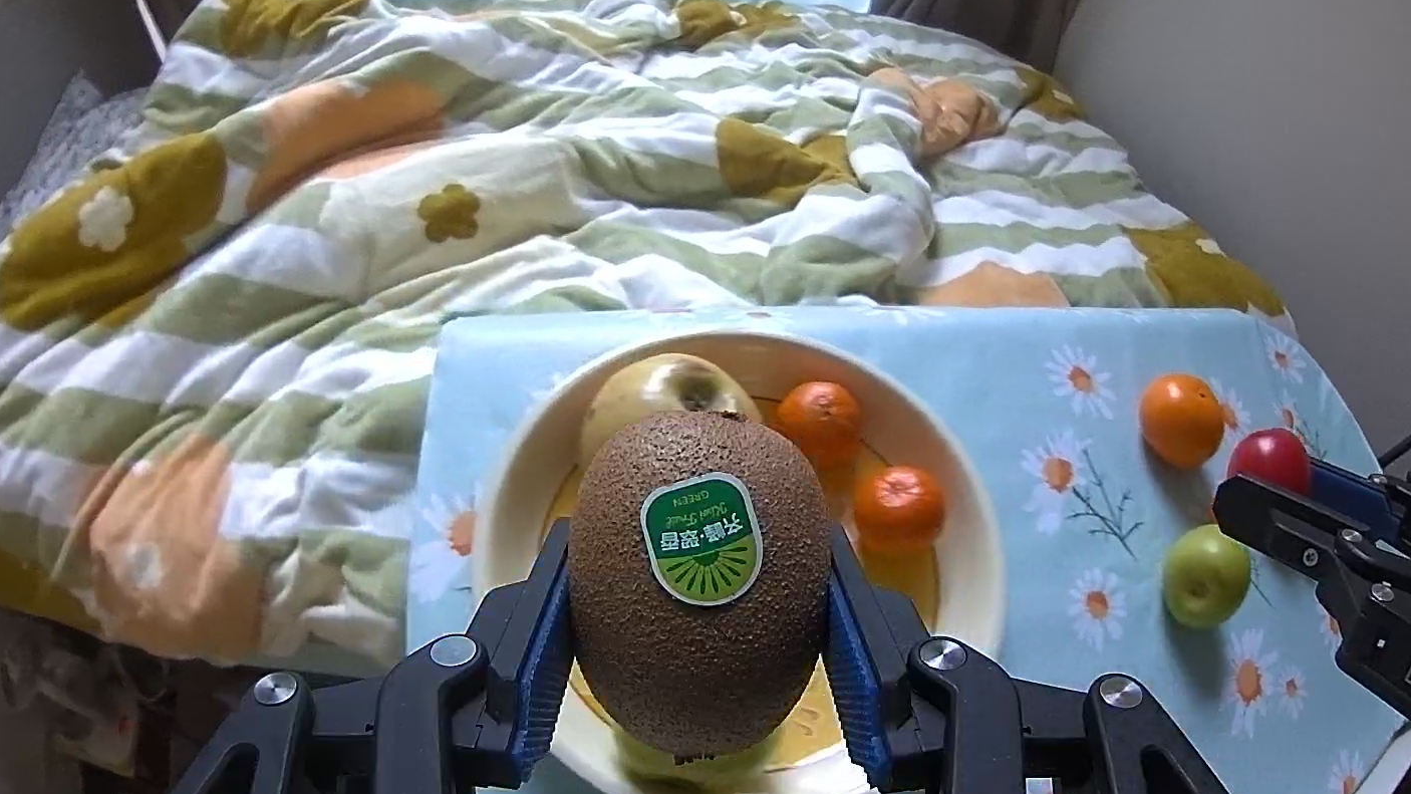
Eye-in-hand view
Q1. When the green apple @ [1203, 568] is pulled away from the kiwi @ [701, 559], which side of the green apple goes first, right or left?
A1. right

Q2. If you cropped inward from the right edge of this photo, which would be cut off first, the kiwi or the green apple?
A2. the green apple

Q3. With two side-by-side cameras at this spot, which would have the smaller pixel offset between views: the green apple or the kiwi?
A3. the green apple

